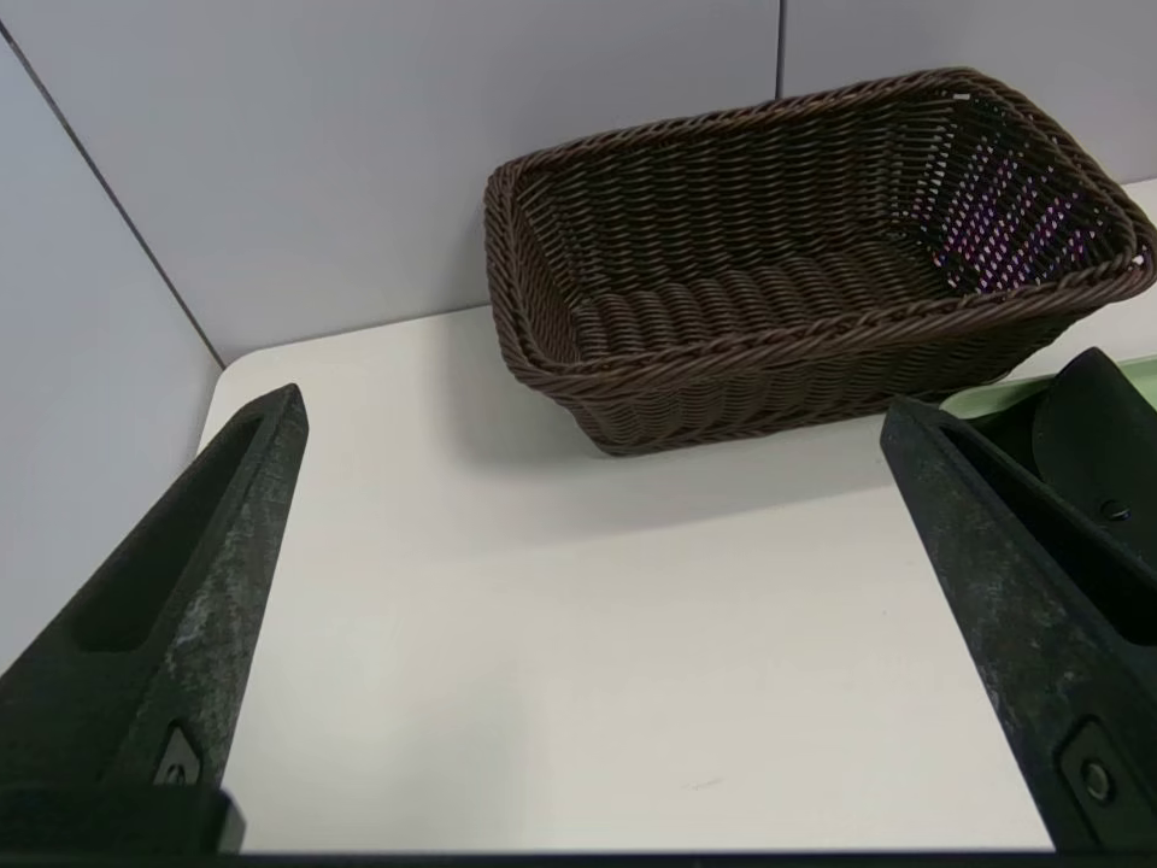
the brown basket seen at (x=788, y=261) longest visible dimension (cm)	29.6
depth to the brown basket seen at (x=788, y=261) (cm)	50.6
